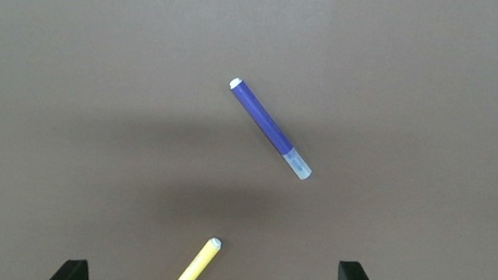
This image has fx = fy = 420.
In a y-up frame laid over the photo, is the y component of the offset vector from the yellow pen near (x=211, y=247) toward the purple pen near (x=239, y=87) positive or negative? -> positive
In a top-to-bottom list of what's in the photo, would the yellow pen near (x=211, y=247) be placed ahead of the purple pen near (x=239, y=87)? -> no
